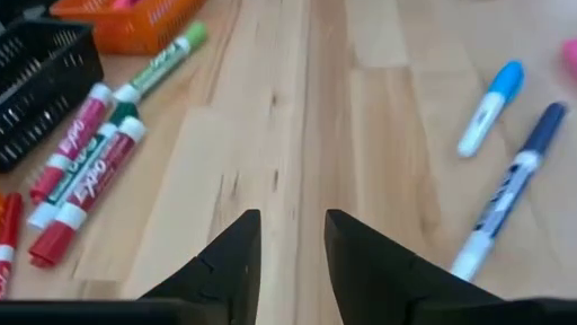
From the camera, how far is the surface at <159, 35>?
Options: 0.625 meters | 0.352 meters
0.352 meters

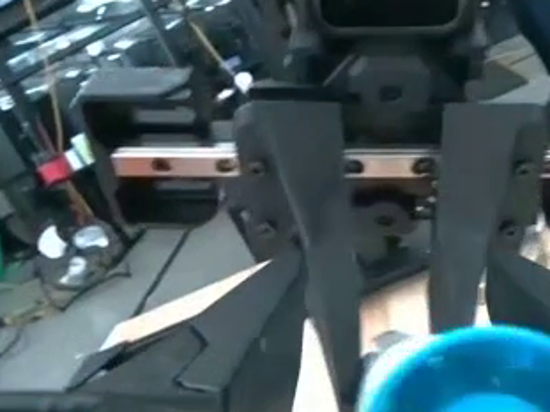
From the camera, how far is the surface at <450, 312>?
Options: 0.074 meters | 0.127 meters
0.127 meters

